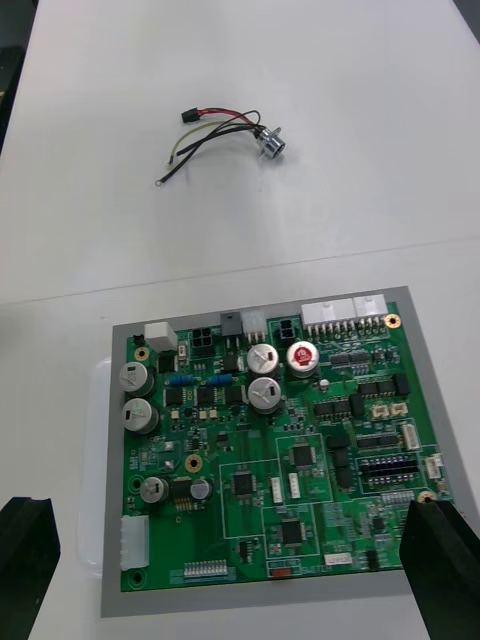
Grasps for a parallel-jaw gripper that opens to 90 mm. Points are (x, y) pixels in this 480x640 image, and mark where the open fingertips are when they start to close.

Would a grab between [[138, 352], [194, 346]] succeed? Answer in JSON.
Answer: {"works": true}

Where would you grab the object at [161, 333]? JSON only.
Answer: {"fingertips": [[129, 352], [203, 342]]}

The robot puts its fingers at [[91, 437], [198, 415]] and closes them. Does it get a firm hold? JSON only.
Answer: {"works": true}

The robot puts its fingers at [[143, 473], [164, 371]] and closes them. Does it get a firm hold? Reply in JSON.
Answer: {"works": false, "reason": "blocked"}

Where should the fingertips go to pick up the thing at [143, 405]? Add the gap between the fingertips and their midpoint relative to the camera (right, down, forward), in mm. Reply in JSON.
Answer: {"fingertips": [[100, 415], [188, 421]], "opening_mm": 55, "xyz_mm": [-54, 58, 232]}

